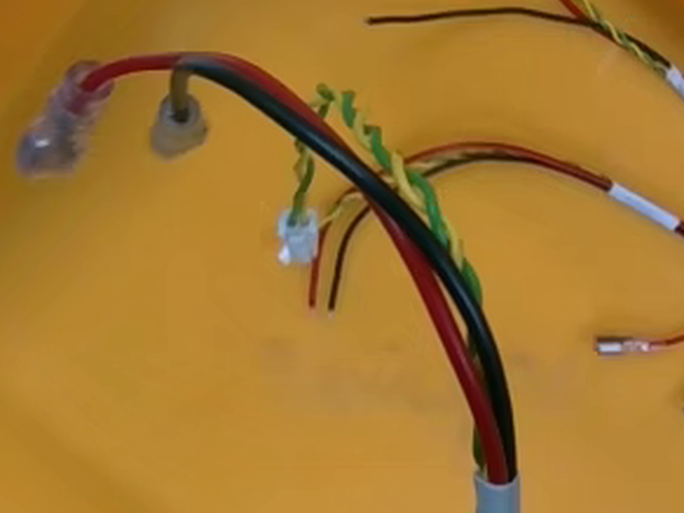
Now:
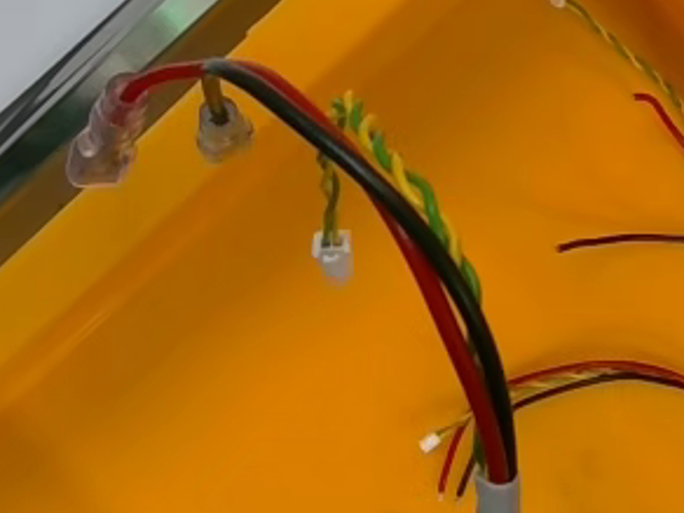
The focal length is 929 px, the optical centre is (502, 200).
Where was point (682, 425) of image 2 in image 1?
[538, 202]
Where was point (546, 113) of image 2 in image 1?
out of view
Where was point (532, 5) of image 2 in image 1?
out of view
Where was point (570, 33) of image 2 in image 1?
out of view
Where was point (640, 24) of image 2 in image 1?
out of view
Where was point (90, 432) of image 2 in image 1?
out of view
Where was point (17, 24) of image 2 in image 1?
out of view
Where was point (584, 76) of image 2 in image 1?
out of view
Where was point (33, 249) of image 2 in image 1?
out of view
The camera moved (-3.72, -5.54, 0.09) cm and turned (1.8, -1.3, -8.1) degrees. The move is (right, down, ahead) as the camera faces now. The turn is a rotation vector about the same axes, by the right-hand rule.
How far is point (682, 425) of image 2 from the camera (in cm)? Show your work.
Same point in image 1: (538, 202)
Lens distortion: small
With the camera's turn undone = (538, 202) rotated by (-1.8, 1.3, 8.1) degrees = (556, 238)
Disparity in y = 238 - 425 = -187 px
Pixels from centre = 238 - 200 = 38 px
Depth = (focal length · move down - pixels from centre · move ahead) / disparity = (929 · (-5.54) - 38 · 0.09) / (-187) = (-5146.66 - 3.42) / (-187) = -5150.08 / (-187) = 27.5 cm
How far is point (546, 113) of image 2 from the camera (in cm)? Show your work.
Same point in image 1: out of view, so can't triangulate
Estimated depth ≈ 25.6 cm
